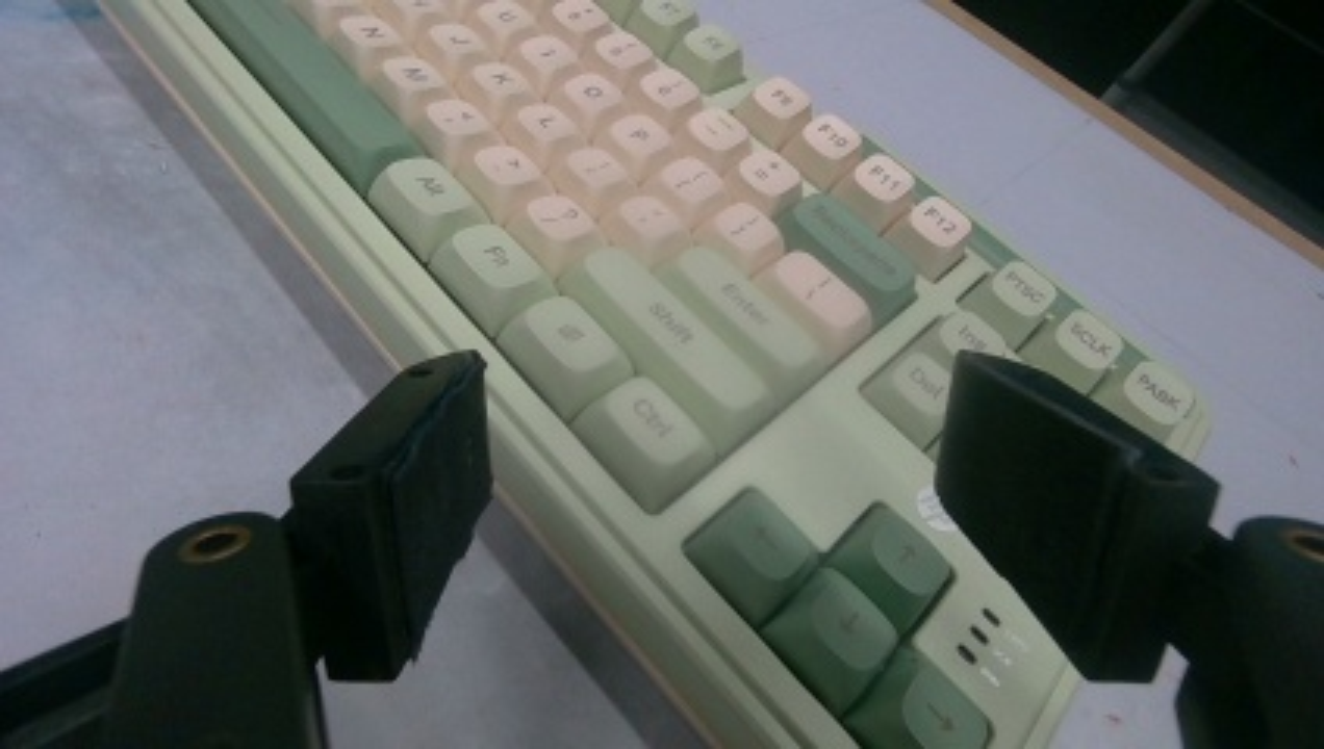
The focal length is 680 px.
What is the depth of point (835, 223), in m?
0.169
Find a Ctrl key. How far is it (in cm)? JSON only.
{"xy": [635, 429], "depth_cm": 12.3}
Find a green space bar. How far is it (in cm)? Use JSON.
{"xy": [329, 101], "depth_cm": 15.2}
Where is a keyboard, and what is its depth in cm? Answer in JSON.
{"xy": [576, 201], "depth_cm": 15.9}
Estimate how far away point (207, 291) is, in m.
0.147
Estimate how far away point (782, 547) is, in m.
0.116
